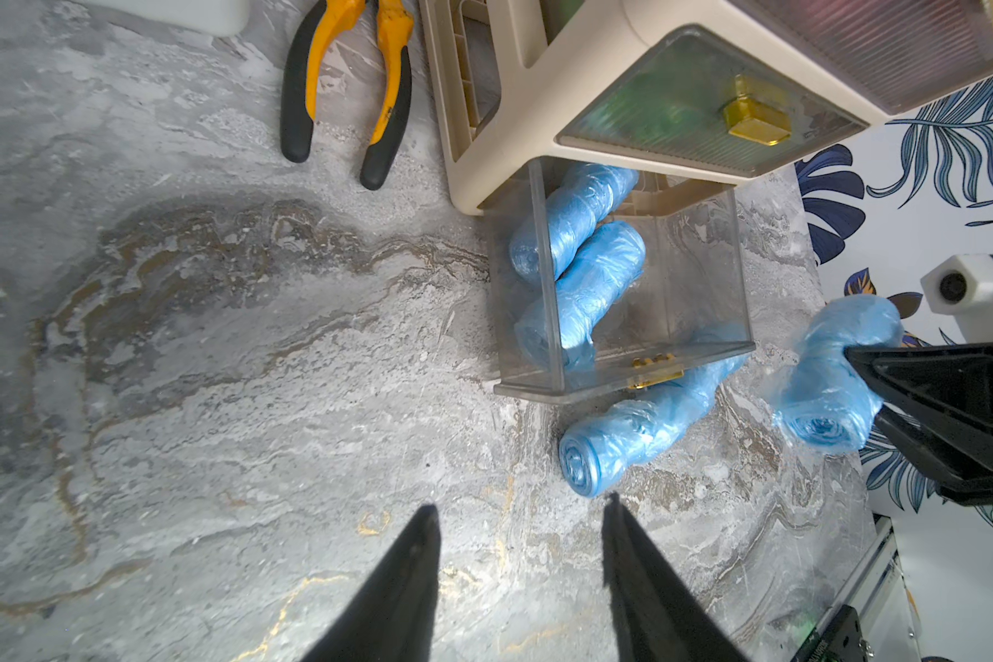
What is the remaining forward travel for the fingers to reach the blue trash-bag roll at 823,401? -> Approx. 0.115 m.
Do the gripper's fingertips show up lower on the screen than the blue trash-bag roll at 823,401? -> Yes.
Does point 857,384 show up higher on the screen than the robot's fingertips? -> Yes.
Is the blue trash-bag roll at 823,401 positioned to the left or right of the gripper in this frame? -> Right, that's it.
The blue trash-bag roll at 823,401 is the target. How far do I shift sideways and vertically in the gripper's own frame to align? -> The gripper should go 0.179 m to the right and 0.055 m down.
